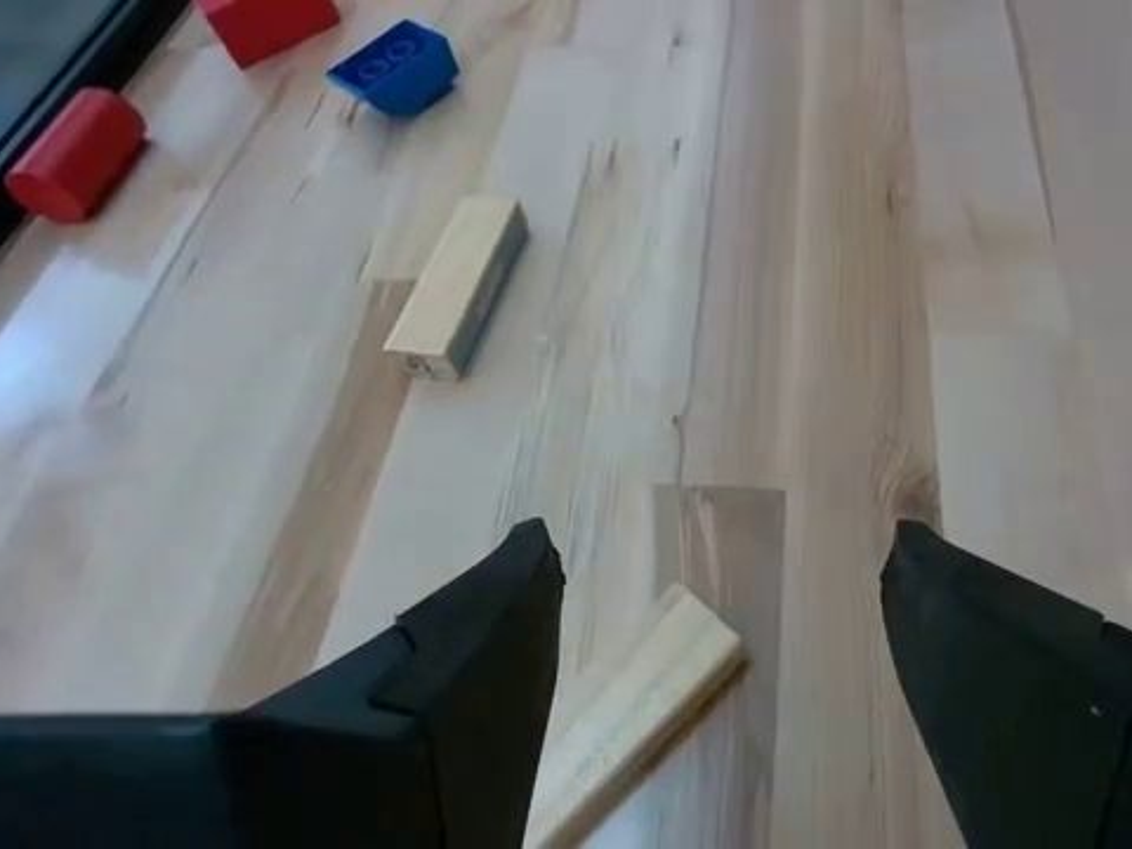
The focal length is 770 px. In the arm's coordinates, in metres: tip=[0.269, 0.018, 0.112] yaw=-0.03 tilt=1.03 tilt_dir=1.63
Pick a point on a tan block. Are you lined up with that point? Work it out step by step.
Tan block: pixel (640, 703)
Spot straight below the gripper: (754, 758)
Error right in the picture ~ -0.026 m
Error up in the picture ~ 0.010 m
Picture right, in the arm's axes = (cos(yaw), sin(yaw)) = (cos(-0.03), sin(-0.03)) = (1.000, -0.030)
Picture up, in the arm's axes = (-sin(yaw), cos(yaw)) = (0.030, 1.000)
Move = error right * picture right + error up * picture up = -0.026 * (1.000, -0.030) + 0.010 * (0.030, 1.000) = (-0.026, 0.011) m
New position = tip + move = (0.269, 0.018) + (-0.026, 0.011) = (0.243, 0.029) m
Distance to move = sqrt((-0.026)**2 + 0.011**2) = 0.028 m
Lined up (within 0.02 m)? 0.028 >= 0.02, so no
